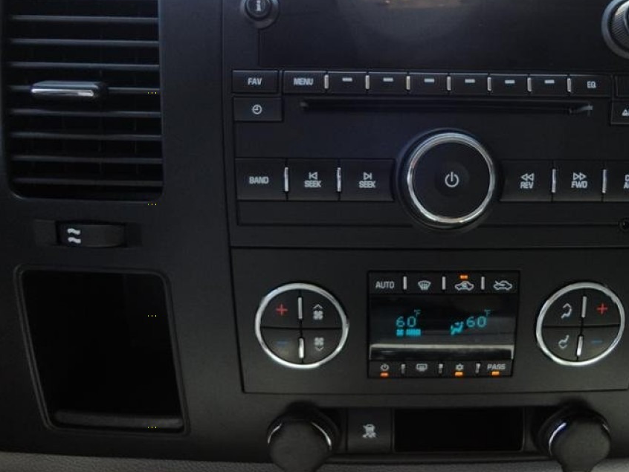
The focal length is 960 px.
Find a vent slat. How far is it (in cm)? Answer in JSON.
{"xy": [82, 112], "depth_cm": 41.0}
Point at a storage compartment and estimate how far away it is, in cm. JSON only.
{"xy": [103, 348], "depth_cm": 48.8}
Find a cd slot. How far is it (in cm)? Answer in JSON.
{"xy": [449, 105], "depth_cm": 40.4}
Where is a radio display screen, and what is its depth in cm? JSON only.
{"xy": [435, 25], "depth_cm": 40.2}
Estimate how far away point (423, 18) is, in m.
0.402
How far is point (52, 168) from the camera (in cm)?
42.3
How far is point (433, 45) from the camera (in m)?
0.402
